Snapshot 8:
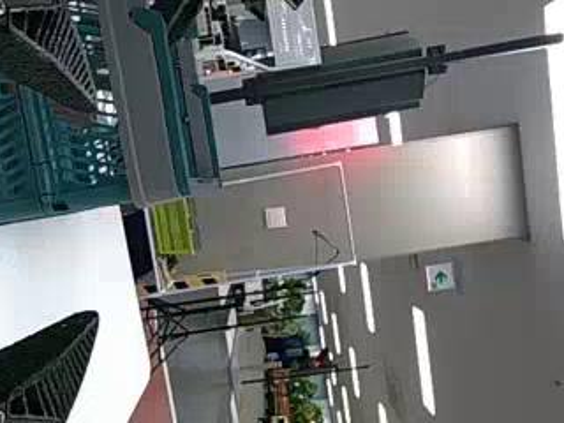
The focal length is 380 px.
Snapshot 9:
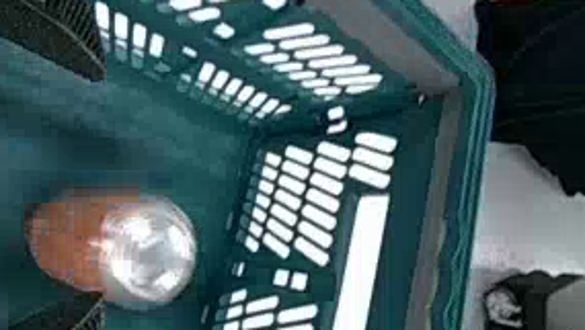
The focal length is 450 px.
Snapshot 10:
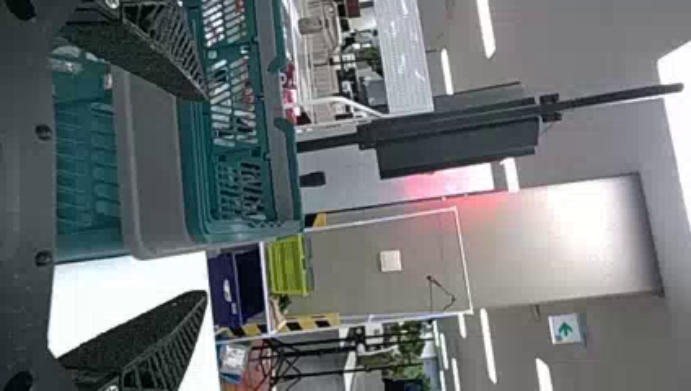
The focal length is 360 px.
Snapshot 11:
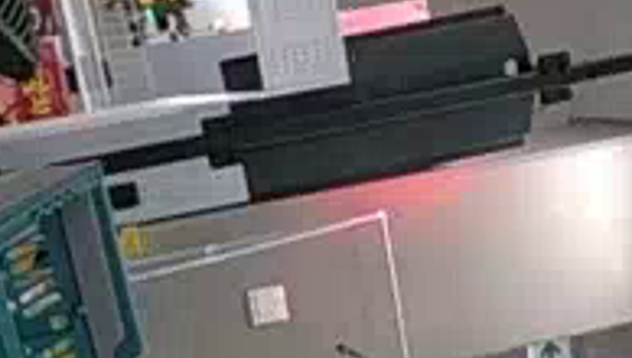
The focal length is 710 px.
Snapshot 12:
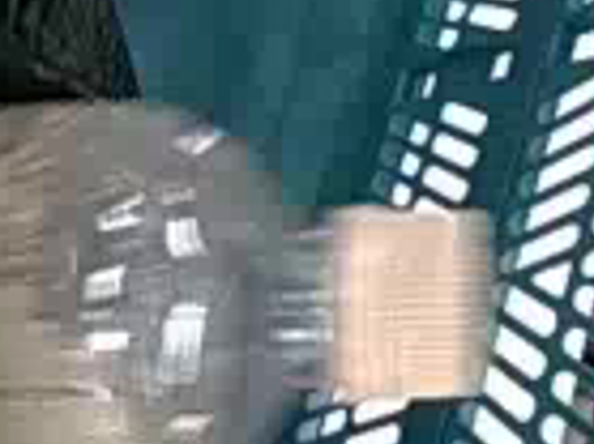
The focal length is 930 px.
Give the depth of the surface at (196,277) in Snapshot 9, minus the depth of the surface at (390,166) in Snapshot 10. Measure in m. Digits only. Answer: -1.20
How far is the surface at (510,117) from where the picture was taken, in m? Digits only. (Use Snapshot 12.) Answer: 0.33
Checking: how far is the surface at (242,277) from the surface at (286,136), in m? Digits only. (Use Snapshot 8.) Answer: 0.92
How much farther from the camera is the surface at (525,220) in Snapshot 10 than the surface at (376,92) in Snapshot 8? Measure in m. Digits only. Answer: 0.45
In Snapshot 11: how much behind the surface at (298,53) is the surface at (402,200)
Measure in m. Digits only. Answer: 0.80
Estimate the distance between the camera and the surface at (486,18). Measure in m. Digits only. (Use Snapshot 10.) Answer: 4.19
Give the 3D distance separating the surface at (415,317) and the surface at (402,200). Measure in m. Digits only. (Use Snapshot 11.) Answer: 0.42
